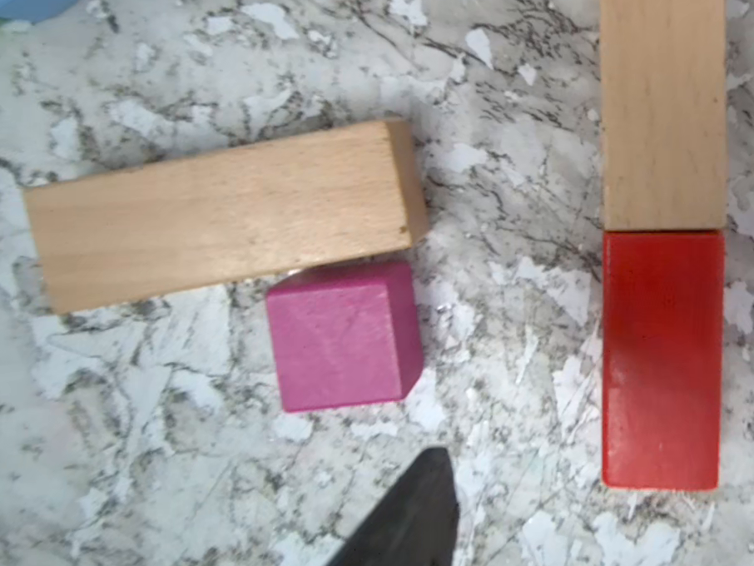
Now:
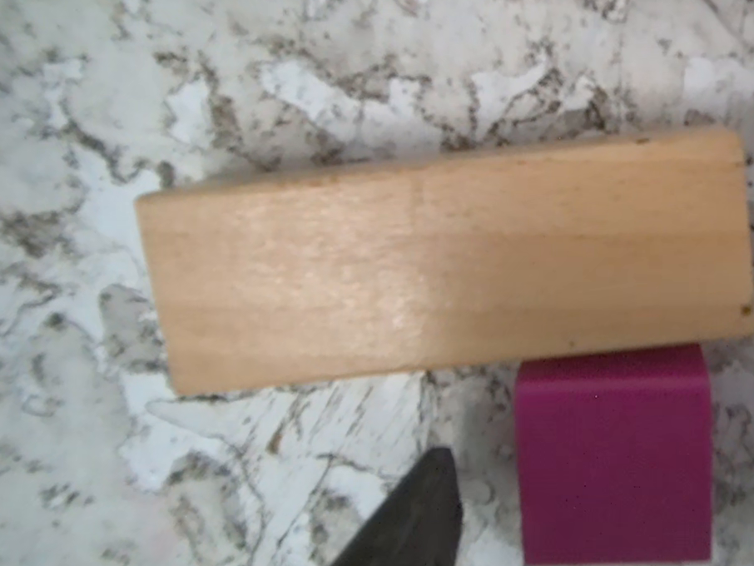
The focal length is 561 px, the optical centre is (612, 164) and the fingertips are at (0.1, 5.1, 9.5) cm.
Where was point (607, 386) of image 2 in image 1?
[325, 288]
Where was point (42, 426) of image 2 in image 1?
out of view
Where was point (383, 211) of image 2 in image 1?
[173, 185]
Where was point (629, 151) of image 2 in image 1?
[320, 135]
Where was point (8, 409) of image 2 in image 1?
out of view
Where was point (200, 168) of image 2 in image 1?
[74, 173]
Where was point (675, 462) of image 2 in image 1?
[376, 339]
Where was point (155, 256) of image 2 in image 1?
[35, 226]
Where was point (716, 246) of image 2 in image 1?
[378, 191]
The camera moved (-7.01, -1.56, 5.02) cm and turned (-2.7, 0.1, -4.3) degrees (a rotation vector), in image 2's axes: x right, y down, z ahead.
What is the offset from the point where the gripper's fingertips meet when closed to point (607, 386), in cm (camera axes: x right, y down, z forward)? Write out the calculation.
Match in image 1: (325, 288)
Lens distortion: small
Corrected for the turn = (325, 288) rotated by (2.7, -0.1, 4.3) degrees = (319, 239)
Parallax in x = 319 - 607 = -288 px
Pixels from centre = 319 - 612 = -293 px
Depth = (focal length * move right - pixels from centre * move ahead) / parallax = (561 * (-7.01) - (-293) * 5.02) / (-288) = (-3932.61 - (-1470.86)) / (-288) = -2461.75 / (-288) = 8.5 cm
Right of the camera ~ -0.1 cm
Down from the camera ~ 3.1 cm
From the fingertips = (right, down, depth) - fingertips = (-0.1, 3.1, 8.5) - (0.1, 5.1, 9.5) = (-0.2, -2.0, -1.0) cm
Would closing now pinch that exact spot? no
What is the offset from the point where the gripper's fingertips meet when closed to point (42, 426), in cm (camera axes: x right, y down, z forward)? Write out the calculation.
Match in image 1: out of view, so can't triangulate
Estimated depth ~ 10.2 cm
Right of the camera ~ -10.4 cm
Down from the camera ~ 4.5 cm
From the fingertips = (right, down, depth) - fingertips = (-10.4, 4.5, 10.2) - (0.1, 5.1, 9.5) = (-10.5, -0.6, 0.7) cm
Would closing now pinch that exact spot? no
